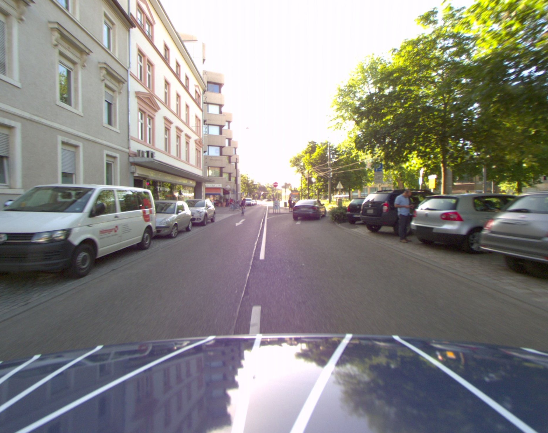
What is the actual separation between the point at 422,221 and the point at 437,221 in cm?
55

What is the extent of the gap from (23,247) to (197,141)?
26298 mm

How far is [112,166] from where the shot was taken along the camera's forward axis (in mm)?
13637

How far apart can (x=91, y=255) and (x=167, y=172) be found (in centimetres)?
1602

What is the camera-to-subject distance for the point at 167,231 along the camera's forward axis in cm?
1010

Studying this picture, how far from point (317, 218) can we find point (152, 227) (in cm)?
1134

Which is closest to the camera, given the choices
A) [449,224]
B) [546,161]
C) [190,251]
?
[449,224]

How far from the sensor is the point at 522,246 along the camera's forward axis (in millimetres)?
4773

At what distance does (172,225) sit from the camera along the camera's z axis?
34.0ft

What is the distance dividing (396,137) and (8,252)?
11.7 metres

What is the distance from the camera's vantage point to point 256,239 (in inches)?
431

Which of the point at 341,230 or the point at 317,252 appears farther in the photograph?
the point at 341,230

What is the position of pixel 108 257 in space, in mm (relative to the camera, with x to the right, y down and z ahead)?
(-3936, 968, 6148)

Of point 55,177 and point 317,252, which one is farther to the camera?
point 55,177

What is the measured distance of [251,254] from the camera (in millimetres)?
8029

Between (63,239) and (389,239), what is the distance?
9.50 meters

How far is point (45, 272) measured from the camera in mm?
4424

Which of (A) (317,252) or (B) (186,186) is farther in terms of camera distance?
(B) (186,186)

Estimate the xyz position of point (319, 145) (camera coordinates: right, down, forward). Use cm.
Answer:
(923, -1494, 5537)

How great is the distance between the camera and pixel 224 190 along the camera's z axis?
5238cm

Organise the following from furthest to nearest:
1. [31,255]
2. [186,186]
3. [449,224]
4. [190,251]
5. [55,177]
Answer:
[186,186] > [55,177] > [190,251] > [449,224] > [31,255]

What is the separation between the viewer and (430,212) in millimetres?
7745

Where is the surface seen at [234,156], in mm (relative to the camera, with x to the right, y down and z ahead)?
(-10702, -15912, 69263)
